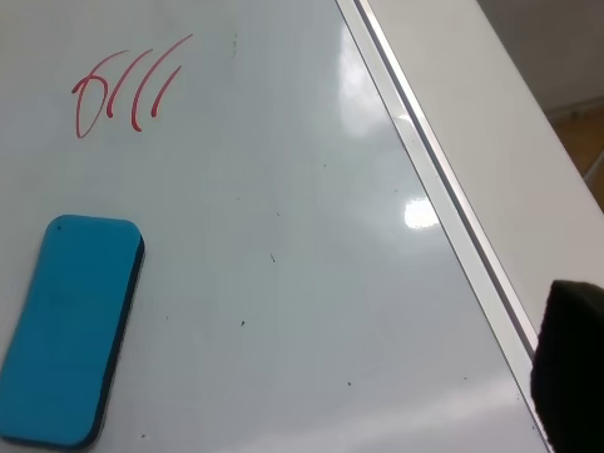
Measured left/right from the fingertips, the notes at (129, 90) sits 4.8 cm to the left.
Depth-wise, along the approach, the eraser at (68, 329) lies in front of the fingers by 21.9 cm.
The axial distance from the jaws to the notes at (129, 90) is 36.6 cm.
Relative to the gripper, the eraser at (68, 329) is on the left.
